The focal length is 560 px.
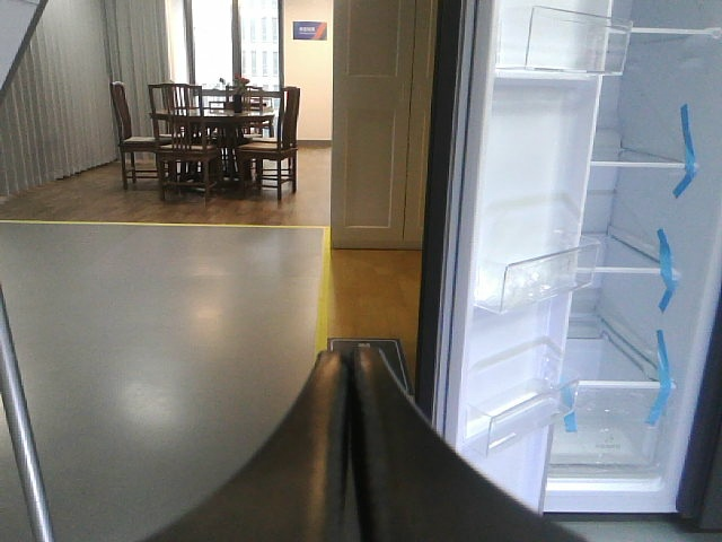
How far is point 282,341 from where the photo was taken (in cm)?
238.4

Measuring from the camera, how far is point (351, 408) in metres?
0.10

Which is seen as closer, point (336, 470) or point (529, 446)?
point (336, 470)

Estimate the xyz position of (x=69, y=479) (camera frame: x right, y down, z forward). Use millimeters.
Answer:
(-764, 637, 1549)

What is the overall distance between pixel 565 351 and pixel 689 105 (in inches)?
26.46

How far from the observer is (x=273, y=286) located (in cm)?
302.9

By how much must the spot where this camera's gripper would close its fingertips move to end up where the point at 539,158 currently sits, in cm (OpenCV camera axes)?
(34.2, -18.8, 87.4)

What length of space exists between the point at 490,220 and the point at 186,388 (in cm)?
144.1

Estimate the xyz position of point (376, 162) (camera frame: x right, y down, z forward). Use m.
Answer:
(0.195, -0.575, 3.746)

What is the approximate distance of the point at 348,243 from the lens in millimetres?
3901

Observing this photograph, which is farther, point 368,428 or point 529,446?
point 529,446

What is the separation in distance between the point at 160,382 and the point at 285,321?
68.0cm

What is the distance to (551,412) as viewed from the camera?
1167 millimetres

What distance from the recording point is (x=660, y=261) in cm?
140.8

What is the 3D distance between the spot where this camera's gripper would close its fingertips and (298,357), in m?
2.17

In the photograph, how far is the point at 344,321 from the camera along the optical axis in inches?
102.51

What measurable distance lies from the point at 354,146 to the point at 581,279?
2749 mm

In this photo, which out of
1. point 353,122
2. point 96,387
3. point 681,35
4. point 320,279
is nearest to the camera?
point 681,35

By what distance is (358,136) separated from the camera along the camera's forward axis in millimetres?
3696

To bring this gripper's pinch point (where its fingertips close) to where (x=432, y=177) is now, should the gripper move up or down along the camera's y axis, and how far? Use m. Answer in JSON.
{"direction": "up", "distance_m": 0.147}

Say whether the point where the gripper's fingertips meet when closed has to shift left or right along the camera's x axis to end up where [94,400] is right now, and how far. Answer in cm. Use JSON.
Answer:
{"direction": "left", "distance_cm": 87.0}

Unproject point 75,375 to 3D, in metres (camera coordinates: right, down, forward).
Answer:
(-1.016, 0.477, 2.102)

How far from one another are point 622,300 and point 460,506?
1.74m

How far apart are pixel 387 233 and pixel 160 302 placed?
166.5 cm

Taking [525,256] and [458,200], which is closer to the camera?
[458,200]

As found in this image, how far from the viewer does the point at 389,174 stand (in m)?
3.77

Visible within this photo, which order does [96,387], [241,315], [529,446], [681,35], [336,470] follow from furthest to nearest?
[241,315]
[96,387]
[681,35]
[529,446]
[336,470]
